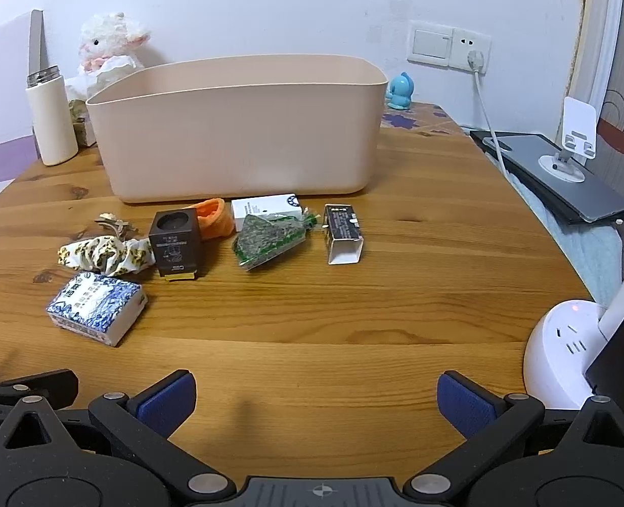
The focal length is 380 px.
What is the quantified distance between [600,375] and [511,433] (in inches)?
5.46

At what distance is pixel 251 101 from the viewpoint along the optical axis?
29.2 centimetres

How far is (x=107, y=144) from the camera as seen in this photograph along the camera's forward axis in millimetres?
310

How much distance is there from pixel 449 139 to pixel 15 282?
0.590 meters

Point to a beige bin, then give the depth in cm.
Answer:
(237,129), 30.8 cm

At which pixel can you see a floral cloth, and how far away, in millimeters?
(106, 255), 246 millimeters

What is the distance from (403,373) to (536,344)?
0.085 meters

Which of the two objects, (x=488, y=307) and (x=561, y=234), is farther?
(x=561, y=234)

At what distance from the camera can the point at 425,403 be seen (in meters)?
0.193

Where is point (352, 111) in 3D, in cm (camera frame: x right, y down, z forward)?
(3.3, -12.3, 30.7)

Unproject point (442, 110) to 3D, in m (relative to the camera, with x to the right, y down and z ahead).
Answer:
(0.256, -0.292, 0.687)

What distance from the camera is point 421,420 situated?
18.5cm

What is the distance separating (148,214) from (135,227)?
0.043 metres

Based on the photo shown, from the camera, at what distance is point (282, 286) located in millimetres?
270

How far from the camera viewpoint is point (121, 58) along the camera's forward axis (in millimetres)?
554

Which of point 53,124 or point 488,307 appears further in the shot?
point 53,124

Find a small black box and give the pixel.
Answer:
(343, 234)

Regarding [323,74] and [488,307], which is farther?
[323,74]

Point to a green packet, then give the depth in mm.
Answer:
[269,240], 270 mm

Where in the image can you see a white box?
(265, 210)

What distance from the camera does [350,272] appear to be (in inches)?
11.14

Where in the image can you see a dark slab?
(531, 161)

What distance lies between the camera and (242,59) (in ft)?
1.458
